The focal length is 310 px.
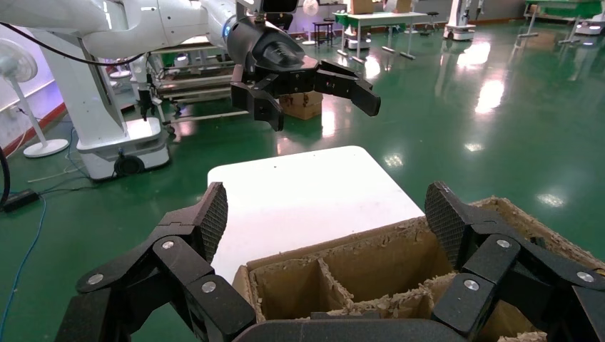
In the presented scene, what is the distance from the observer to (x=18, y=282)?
1.704 metres

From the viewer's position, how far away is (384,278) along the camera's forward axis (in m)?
0.470

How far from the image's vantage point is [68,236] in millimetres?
1993

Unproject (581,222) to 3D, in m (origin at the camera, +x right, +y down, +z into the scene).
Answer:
(1.730, 0.302, 1.927)

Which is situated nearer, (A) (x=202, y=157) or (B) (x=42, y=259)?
(B) (x=42, y=259)

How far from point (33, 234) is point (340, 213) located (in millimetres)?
2211

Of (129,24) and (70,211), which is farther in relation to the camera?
(70,211)

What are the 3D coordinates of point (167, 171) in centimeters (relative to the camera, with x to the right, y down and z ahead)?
(-116.4, -2.7, 263.2)

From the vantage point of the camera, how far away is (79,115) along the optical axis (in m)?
2.208

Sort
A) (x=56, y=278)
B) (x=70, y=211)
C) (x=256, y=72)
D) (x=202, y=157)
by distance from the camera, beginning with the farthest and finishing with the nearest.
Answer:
(x=202, y=157) > (x=70, y=211) > (x=56, y=278) > (x=256, y=72)

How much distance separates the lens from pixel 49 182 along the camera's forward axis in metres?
2.543

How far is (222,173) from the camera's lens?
107.1 centimetres

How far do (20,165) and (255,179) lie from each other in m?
2.972

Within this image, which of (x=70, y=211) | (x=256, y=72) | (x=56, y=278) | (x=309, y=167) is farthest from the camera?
(x=70, y=211)

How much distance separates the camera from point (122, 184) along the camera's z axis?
2489 millimetres

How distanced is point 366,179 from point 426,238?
1.892ft

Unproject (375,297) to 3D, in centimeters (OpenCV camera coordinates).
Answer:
(11.0, 19.1, 48.1)

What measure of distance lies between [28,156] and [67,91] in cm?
133.7

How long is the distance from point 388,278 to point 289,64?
340 millimetres

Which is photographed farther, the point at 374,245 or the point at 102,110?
the point at 102,110

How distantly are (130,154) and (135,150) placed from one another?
0.048 meters

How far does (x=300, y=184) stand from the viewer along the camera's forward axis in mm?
1008

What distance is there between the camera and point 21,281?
1.709 m
